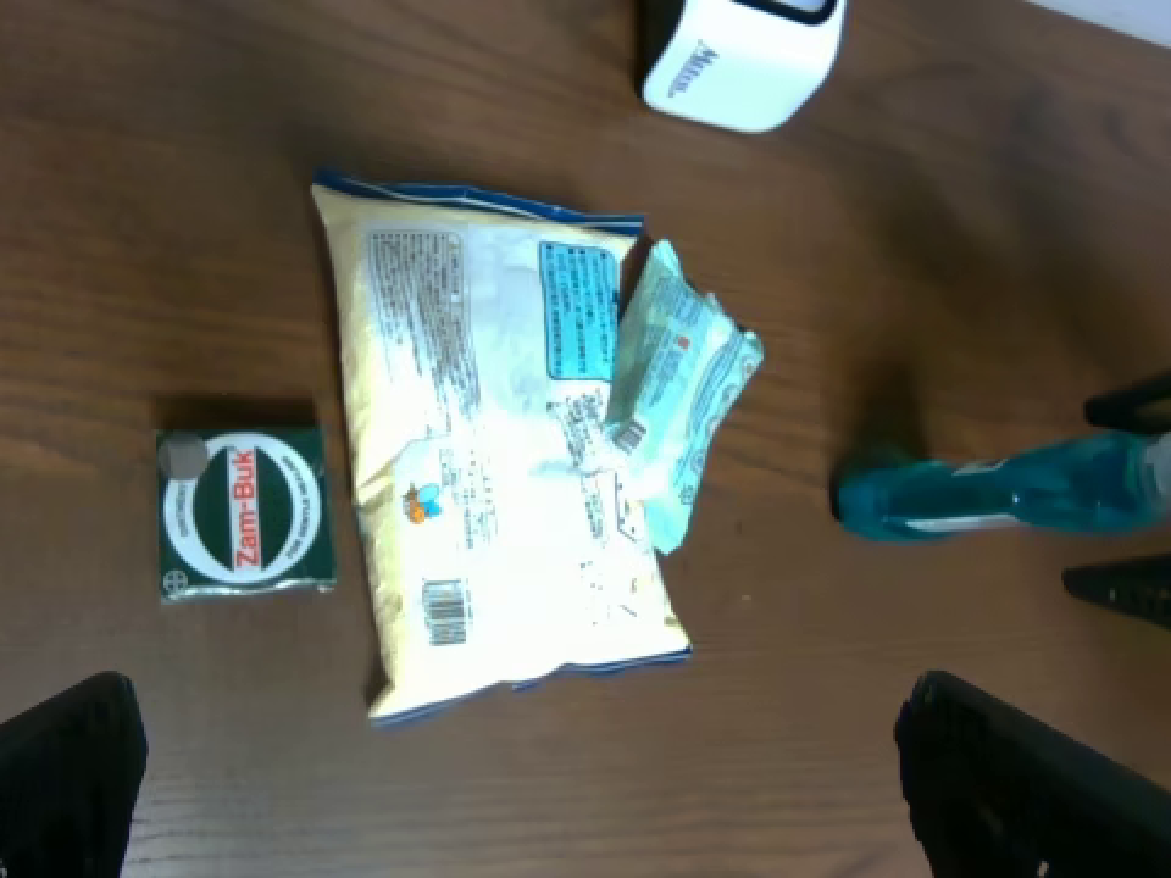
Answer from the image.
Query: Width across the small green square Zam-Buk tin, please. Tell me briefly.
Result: The breadth of the small green square Zam-Buk tin is about 2.3 in.
